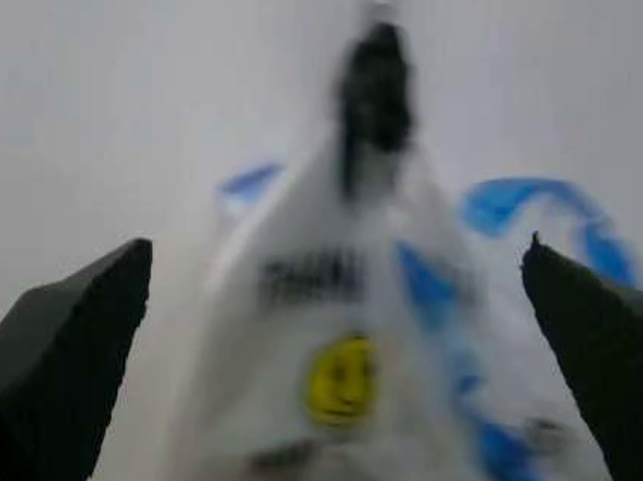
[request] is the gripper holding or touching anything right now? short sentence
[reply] The gripper isn't holding anything; its fingers are open.
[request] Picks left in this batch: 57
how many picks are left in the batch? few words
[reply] 57 picks
[request] please estimate depth for point x=94, y=165
[cm] Roughly is fine. Leave out the unit.
[reply] 39
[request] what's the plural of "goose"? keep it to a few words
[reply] Geese
[request] Checking: how far is the yellow smiley at x=340, y=380 from my camera right now, in cm? Roughly is fine. Leave out the unit.
[reply] 48
[request] what depth is point x=553, y=32 at
[cm] Roughly is fine. Leave out the unit.
[reply] 53
[request] which is nearer, point x=601, y=52 or point x=38, y=174
[reply] point x=38, y=174
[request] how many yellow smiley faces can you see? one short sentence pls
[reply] There is one yellow smiley face.
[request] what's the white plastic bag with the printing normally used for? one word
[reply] Carrying
